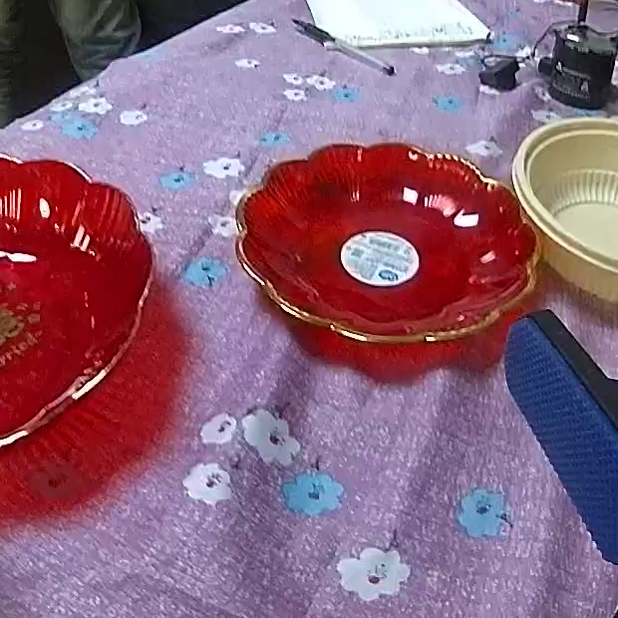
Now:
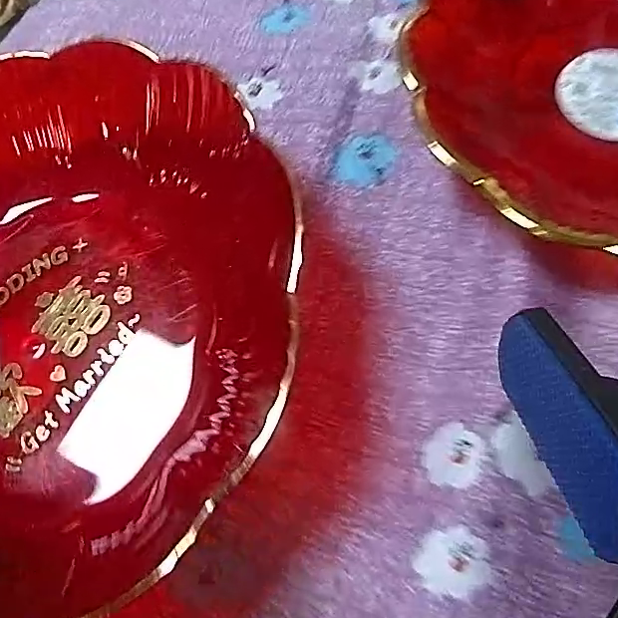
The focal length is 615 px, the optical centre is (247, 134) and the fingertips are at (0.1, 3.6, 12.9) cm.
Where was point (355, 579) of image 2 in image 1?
[147, 491]
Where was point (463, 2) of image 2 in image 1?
[290, 188]
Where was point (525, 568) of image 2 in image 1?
[254, 500]
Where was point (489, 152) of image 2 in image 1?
[282, 278]
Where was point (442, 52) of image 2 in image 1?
[265, 216]
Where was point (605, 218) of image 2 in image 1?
[347, 320]
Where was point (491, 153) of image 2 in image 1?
[283, 278]
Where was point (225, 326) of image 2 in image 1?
[92, 342]
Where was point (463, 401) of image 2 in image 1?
[231, 403]
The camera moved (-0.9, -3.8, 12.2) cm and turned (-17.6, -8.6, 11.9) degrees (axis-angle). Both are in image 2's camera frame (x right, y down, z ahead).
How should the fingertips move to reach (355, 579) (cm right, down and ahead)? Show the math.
In image 1: (147, 491)
Lens distortion: too large to triangulate
Depth ≈ 12.0 cm
Right of the camera ≈ 2.6 cm
Down from the camera ≈ 10.9 cm
Offset = (right, down, depth) − fingertips = (2.6, 10.9, 12.0) − (0.1, 3.6, 12.9) = (2.5, 7.3, -0.9) cm
Between the fingers? no
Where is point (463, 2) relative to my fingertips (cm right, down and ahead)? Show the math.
In image 1: (290, 188)
Lens distortion: too large to triangulate
Depth ≈ 21.9 cm
Right of the camera ≈ 8.2 cm
Down from the camera ≈ -5.0 cm
Offset = (right, down, depth) − fingertips = (8.2, -5.0, 21.9) − (0.1, 3.6, 12.9) = (8.1, -8.6, 9.0) cm
Between the fingers? no
